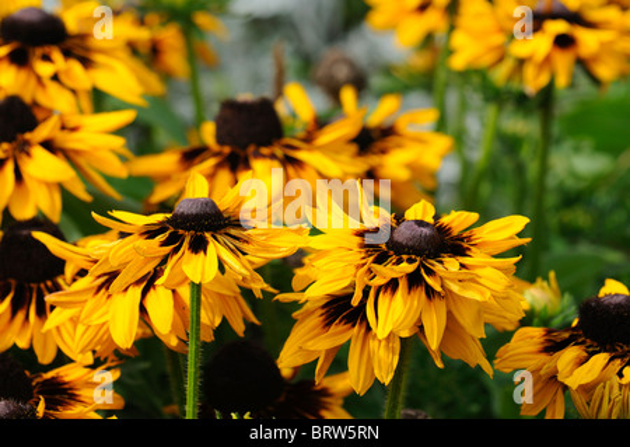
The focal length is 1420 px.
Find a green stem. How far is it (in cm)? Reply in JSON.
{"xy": [541, 182], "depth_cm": 54.8}
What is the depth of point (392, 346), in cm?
36.2
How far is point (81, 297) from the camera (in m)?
0.374
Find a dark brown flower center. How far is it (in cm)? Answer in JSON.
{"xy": [241, 379], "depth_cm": 40.4}
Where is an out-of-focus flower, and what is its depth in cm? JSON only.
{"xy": [256, 149], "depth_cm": 48.6}
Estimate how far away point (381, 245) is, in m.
0.377
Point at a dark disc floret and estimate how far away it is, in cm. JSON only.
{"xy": [248, 124], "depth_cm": 48.8}
